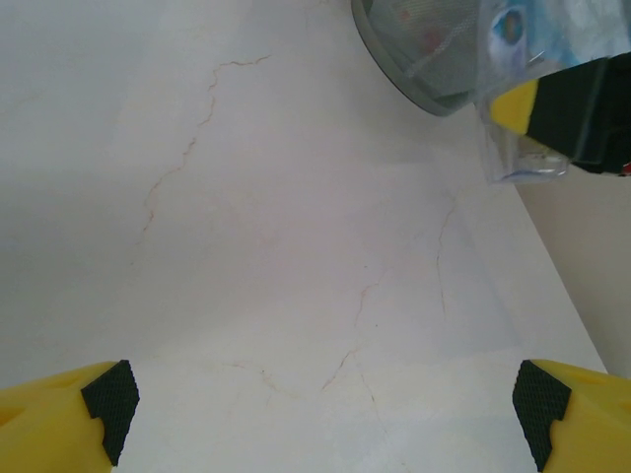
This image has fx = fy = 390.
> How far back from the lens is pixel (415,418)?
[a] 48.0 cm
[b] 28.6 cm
b
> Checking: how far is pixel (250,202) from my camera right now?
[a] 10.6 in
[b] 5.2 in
a
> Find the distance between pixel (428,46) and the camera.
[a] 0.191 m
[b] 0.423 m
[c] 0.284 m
b
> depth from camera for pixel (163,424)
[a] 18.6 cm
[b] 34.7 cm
a
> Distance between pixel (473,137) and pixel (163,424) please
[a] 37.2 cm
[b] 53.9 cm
b
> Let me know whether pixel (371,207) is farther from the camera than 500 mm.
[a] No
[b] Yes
a
